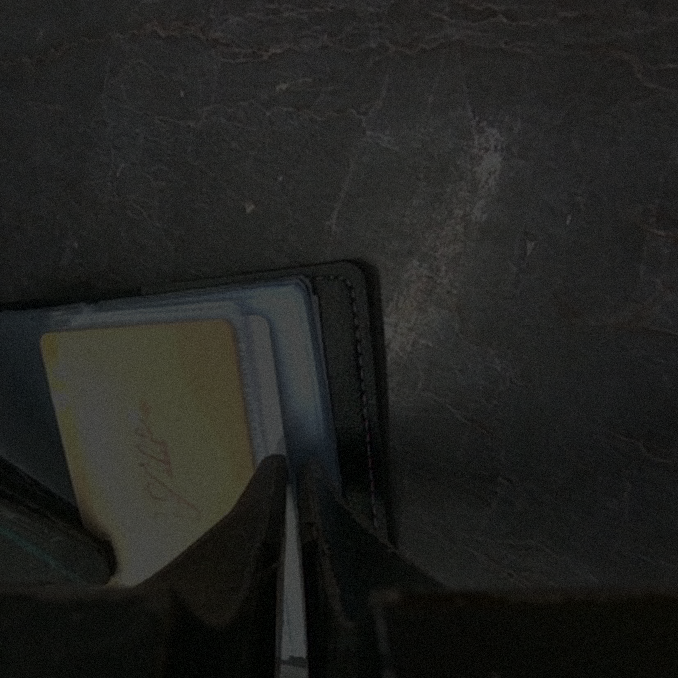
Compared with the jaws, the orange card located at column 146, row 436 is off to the left.
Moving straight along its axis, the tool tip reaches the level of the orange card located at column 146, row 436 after 1.3 centimeters.
